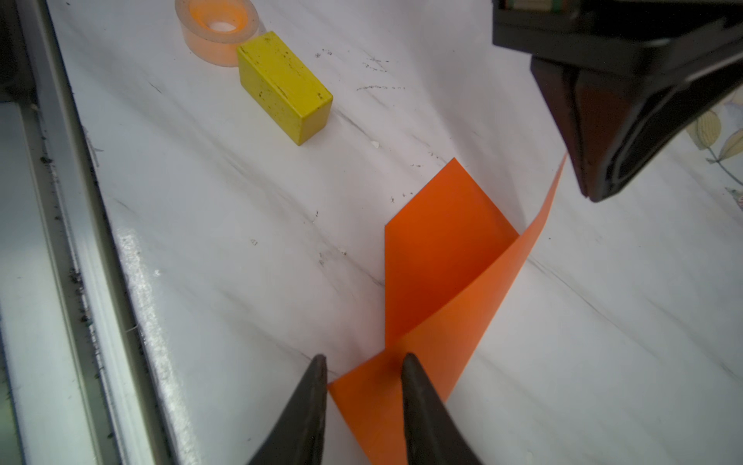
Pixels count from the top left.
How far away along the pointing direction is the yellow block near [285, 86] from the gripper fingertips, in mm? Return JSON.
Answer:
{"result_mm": 119}
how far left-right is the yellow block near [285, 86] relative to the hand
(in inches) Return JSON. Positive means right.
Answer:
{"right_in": -1.8}
